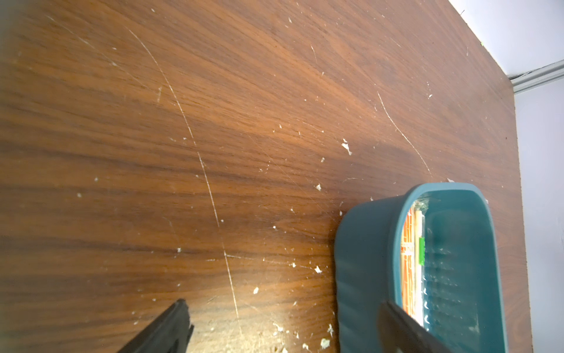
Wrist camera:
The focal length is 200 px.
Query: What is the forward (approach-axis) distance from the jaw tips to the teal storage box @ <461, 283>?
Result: 8.5 cm
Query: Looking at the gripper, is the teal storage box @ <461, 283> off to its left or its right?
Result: right
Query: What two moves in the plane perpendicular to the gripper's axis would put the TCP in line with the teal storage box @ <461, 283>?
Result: 19.4 cm right / 9.3 cm down
